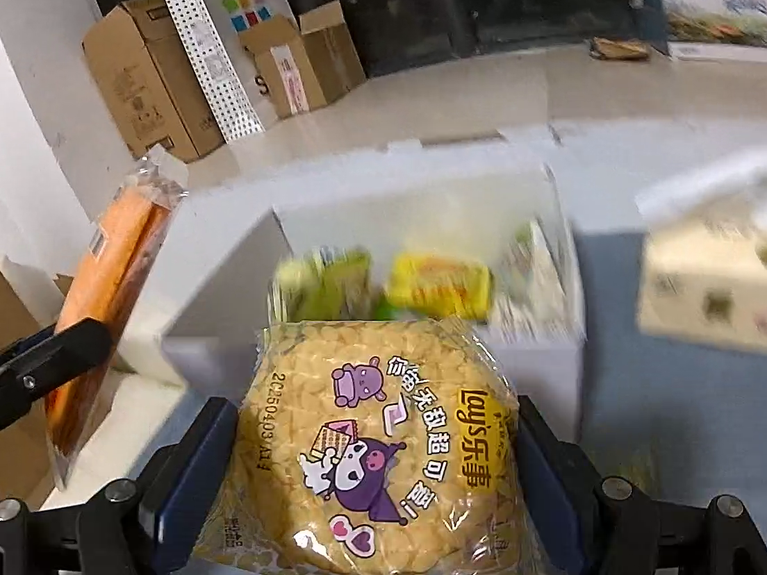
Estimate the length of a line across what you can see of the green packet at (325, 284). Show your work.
Actual size: about 7.5 cm
Endpoints: (270, 287), (369, 282)
Apparent size = sqrt((369 - 270)^2 + (287 - 282)^2) = 99 px
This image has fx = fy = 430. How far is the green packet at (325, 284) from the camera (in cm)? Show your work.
Depth = focal length * actual size / apparent size = 430 * 7.5 / 99 = 32.6 cm
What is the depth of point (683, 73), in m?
0.40
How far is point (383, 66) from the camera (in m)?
0.92
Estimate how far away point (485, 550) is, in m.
0.08
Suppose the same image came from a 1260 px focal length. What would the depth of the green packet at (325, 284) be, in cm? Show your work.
Depth = focal length * actual size / apparent size = 1260 * 7.5 / 99 = 95.5 cm
